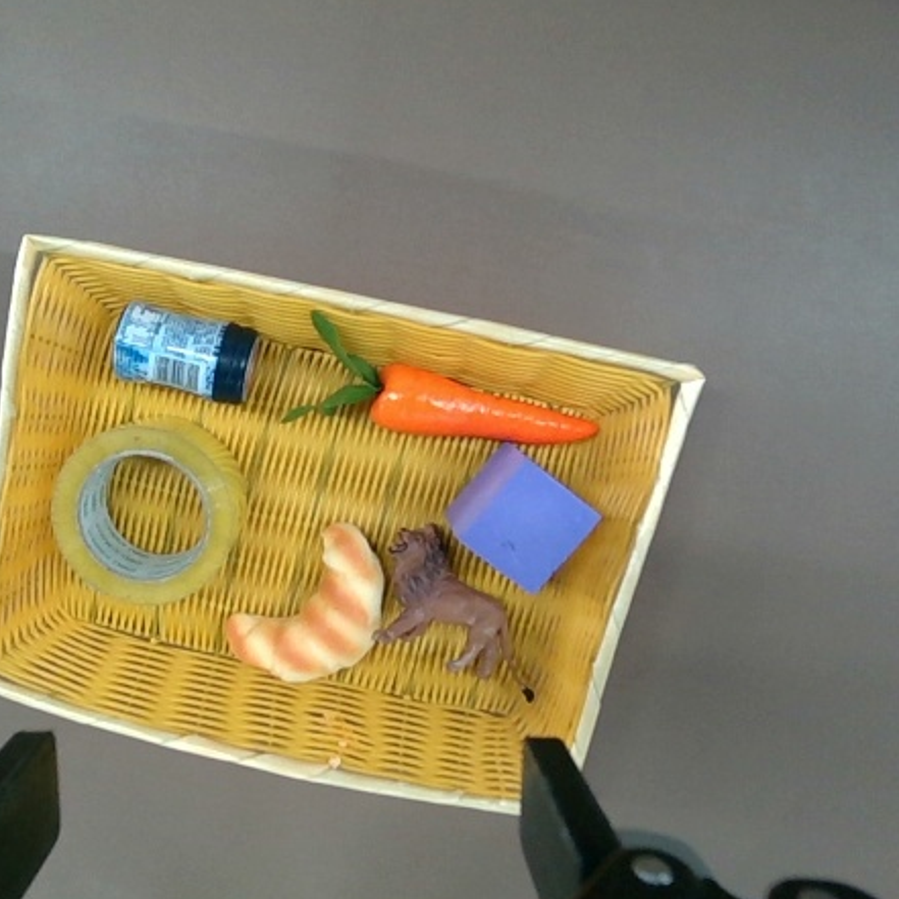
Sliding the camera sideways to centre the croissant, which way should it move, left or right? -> left
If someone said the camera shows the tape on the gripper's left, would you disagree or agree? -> agree
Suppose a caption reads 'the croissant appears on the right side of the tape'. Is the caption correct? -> yes
